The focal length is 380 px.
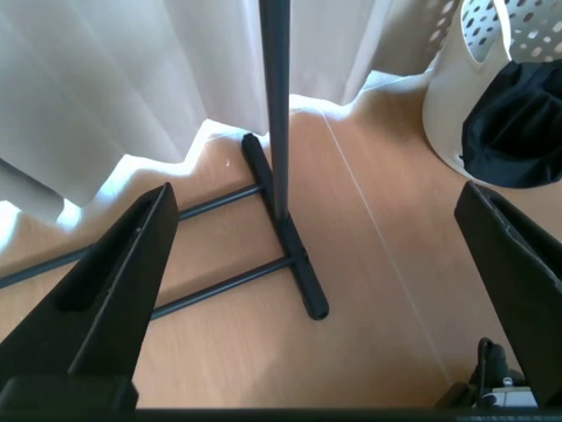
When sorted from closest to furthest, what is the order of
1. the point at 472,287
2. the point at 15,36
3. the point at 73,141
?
1. the point at 15,36
2. the point at 73,141
3. the point at 472,287

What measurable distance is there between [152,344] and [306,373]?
28.6 cm

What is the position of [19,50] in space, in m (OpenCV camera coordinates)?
(-0.328, -0.200, 0.486)

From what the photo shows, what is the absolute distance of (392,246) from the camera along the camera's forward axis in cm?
76.9

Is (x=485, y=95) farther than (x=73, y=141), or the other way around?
(x=73, y=141)

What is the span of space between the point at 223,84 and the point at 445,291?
0.569m

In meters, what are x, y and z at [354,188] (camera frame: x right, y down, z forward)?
(0.155, -0.049, 0.813)

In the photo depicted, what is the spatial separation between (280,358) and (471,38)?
2.133ft

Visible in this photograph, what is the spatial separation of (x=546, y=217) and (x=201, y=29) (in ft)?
2.503

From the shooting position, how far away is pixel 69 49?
47.9 cm

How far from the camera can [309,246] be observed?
0.770 meters

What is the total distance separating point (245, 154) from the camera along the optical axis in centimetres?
82.8

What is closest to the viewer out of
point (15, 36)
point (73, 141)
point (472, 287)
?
point (15, 36)

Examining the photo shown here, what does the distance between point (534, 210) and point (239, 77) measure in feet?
2.173

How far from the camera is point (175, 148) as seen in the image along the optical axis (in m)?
0.746

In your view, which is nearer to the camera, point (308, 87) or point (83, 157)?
point (83, 157)

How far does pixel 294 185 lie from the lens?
2.676 feet

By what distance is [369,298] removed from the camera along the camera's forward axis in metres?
0.736

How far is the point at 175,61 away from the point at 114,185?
0.329 m

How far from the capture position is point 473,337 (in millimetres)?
709

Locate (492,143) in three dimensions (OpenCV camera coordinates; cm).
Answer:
(30.9, -9.9, 55.1)

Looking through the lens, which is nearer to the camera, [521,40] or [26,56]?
[26,56]

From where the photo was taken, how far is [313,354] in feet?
2.304
